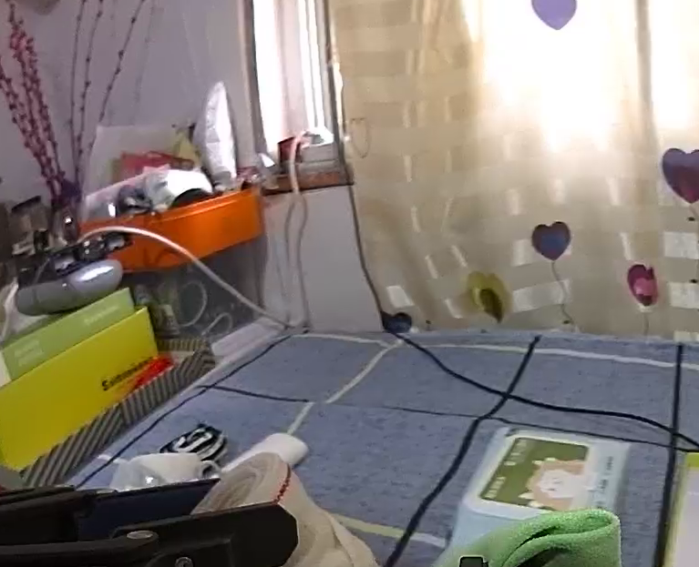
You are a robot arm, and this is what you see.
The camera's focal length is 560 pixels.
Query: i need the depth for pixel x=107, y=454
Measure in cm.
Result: Approximately 53.2 centimetres.
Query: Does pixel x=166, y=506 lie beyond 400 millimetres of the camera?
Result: No.
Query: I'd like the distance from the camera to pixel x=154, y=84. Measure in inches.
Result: Approximately 37.7 inches.
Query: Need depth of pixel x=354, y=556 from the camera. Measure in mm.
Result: Approximately 168 millimetres.
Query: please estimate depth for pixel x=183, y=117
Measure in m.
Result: Approximately 0.904 metres.
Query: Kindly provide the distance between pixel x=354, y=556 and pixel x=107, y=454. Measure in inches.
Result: Approximately 17.8 inches.
